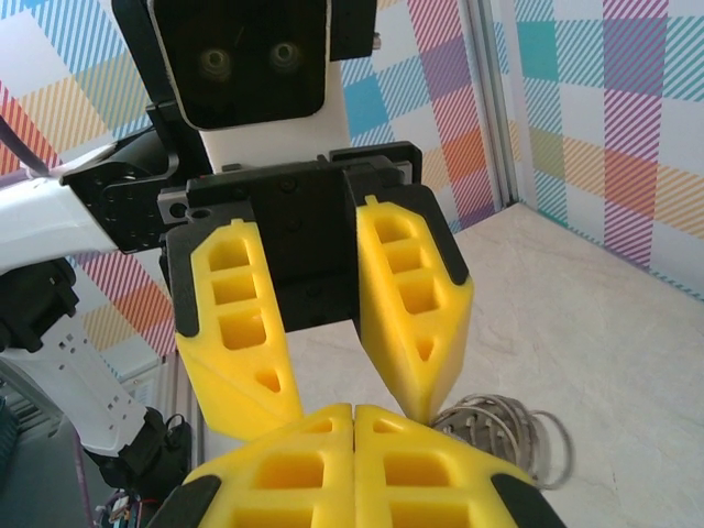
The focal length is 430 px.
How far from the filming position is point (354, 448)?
7.1 centimetres

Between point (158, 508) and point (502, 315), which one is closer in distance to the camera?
point (158, 508)

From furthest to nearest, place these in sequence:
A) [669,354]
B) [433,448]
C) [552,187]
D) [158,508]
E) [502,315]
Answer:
[552,187], [502,315], [158,508], [669,354], [433,448]

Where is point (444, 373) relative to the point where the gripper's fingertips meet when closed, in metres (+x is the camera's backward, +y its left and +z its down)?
(-0.013, -0.023, -0.009)

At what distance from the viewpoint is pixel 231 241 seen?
123mm

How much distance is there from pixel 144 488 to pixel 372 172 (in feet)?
1.961

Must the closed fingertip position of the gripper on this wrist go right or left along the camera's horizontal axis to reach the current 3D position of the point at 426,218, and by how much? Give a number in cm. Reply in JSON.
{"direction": "right", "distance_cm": 2.3}

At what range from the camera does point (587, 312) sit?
614mm

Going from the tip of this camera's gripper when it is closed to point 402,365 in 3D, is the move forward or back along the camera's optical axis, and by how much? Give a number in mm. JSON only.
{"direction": "forward", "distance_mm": 19}

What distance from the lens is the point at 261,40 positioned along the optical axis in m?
0.113

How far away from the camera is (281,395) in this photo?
0.311 ft

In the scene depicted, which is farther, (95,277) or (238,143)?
(95,277)

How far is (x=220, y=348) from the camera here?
0.329 feet

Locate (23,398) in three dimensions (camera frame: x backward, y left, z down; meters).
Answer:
(-0.808, 0.610, 0.252)

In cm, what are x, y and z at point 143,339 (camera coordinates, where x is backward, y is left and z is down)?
(-85.1, 40.2, 14.6)

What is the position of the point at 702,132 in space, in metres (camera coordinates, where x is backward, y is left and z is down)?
(-0.486, -0.403, -0.151)

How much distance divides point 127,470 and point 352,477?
59.3cm

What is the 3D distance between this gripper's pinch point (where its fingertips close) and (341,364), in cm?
61.9

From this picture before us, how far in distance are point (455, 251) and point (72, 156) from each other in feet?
2.432

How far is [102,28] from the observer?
24.21 inches

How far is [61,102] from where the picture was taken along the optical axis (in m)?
0.640

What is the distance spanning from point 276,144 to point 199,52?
4.3 centimetres

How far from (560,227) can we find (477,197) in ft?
0.662

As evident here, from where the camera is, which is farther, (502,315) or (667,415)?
(502,315)

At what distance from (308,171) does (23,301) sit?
1.202ft

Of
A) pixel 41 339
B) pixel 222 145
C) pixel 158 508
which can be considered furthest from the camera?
pixel 158 508

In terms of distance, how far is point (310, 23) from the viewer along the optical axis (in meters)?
0.112
